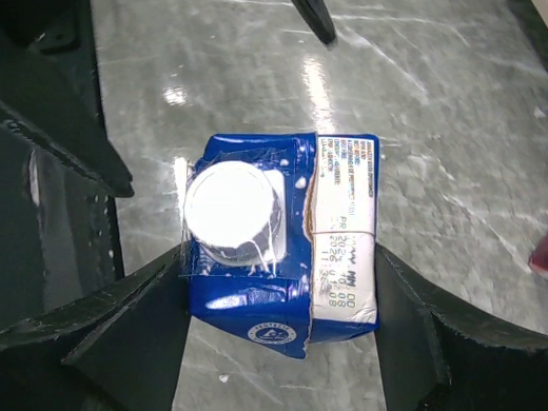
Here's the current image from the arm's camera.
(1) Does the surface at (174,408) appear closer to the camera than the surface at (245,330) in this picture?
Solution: no
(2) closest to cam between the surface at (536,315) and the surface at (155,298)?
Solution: Looks like the surface at (155,298).
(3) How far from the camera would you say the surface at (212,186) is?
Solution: It's about 130 mm away.
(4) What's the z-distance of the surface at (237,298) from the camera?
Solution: Estimated at 128 mm.
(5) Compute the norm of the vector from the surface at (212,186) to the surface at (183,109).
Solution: 299 mm
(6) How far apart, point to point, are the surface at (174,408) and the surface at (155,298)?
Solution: ~297 mm
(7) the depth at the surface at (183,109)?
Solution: 408 mm, roughly.
